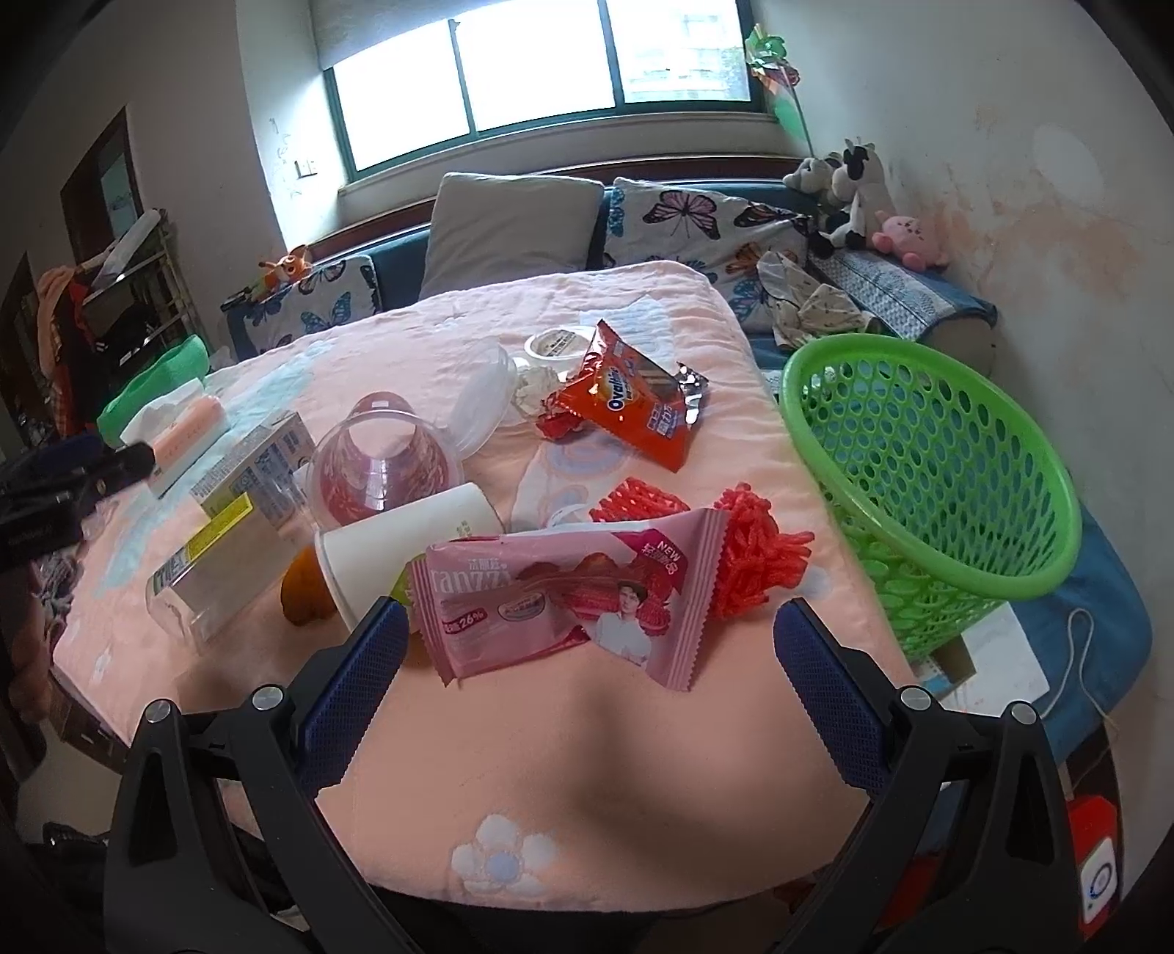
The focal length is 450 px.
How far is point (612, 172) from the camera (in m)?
1.359
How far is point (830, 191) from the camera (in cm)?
101.9
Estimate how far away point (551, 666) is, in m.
0.188
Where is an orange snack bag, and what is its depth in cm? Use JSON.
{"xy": [629, 395], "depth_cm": 27.4}
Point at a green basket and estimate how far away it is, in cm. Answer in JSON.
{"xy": [952, 498], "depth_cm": 34.7}
